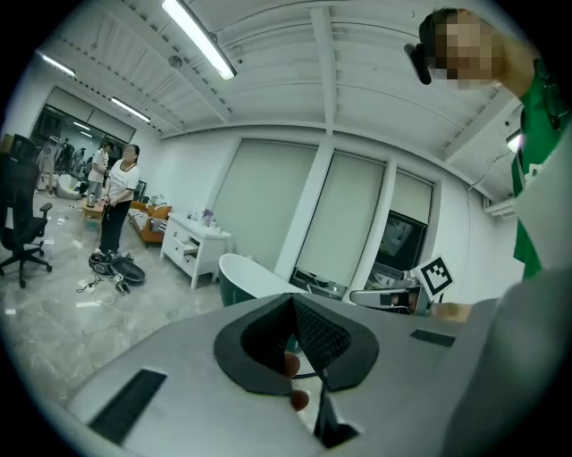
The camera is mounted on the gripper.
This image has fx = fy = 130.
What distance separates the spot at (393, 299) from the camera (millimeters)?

Maybe 182 mm.

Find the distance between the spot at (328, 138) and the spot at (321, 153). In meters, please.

approx 0.272 m

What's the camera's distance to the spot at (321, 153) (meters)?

Close to 1.714 m.

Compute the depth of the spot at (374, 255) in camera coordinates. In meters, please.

Approximately 1.420 m.

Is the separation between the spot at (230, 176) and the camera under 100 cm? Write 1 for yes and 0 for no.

0

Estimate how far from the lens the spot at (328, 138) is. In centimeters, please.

Maybe 170.5 cm.

